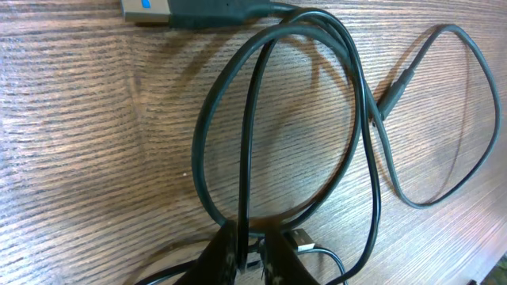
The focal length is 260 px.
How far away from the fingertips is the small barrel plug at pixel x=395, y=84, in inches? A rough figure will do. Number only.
5
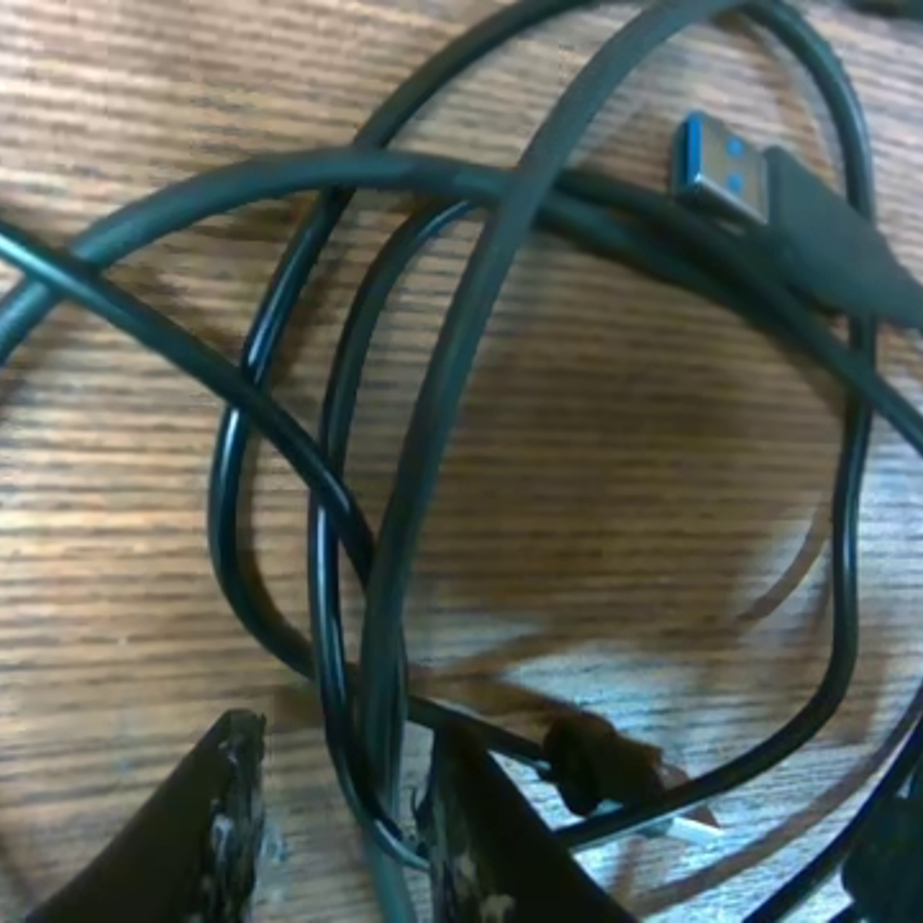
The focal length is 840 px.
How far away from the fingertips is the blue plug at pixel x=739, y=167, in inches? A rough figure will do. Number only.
3
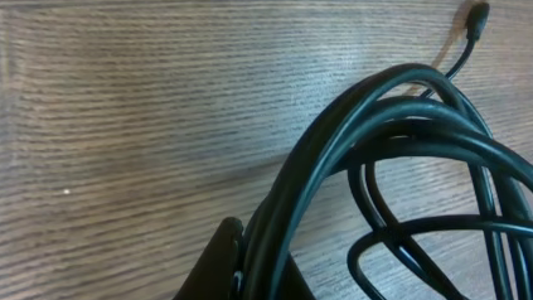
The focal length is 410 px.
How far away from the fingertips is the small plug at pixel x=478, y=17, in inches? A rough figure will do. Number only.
7
